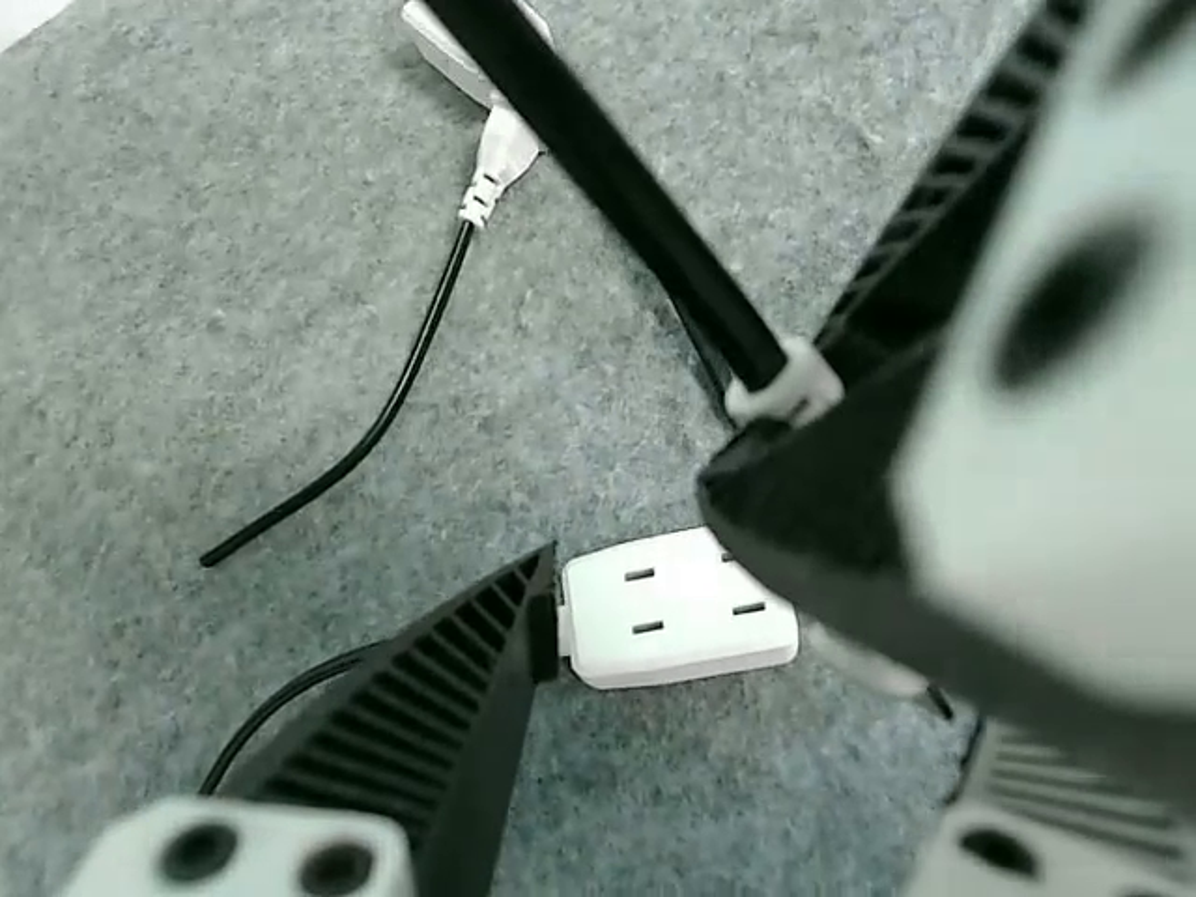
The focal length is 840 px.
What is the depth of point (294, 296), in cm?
26.6
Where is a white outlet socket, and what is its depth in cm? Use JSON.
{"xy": [673, 613], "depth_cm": 18.1}
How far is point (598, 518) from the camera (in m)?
0.212
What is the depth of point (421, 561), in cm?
21.9
